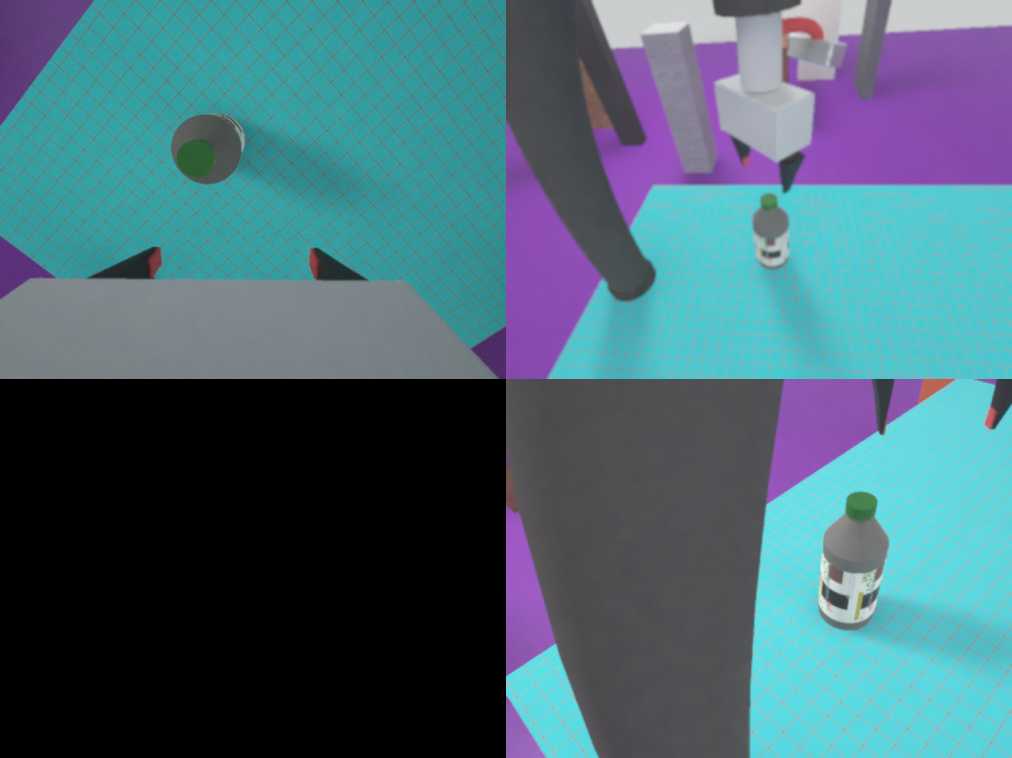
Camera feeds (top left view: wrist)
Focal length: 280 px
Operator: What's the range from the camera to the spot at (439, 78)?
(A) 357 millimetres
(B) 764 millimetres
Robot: (A)
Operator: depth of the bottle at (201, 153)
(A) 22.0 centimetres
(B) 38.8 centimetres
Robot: (A)
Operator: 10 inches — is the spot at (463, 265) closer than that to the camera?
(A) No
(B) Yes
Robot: (A)
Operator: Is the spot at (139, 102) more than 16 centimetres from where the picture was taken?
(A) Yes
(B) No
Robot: (A)
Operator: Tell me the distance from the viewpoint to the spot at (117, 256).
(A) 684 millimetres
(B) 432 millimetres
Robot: (B)
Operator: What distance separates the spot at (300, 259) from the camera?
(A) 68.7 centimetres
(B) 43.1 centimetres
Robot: (B)
